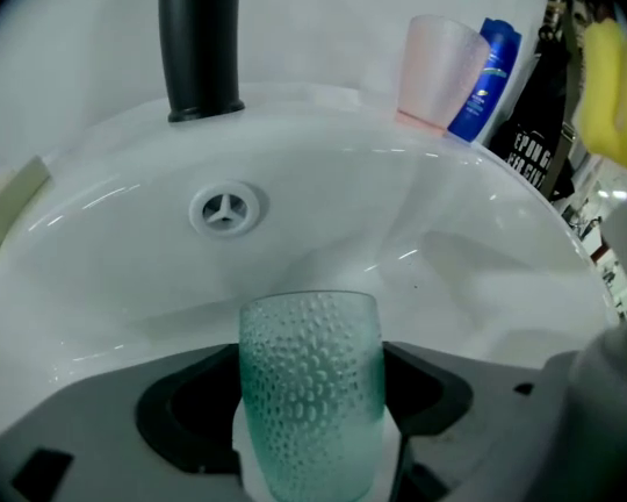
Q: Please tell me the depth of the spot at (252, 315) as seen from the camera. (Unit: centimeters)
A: 9.2 cm.
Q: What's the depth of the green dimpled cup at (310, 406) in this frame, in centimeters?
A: Its depth is about 6.4 cm.
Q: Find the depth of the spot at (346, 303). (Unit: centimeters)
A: It's roughly 9.0 cm from the lens.
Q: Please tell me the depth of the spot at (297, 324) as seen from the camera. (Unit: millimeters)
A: Somewhere near 81 mm.
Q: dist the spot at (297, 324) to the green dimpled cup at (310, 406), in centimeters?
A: Roughly 4.0 cm in a straight line.
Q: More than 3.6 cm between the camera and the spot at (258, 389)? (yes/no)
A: yes
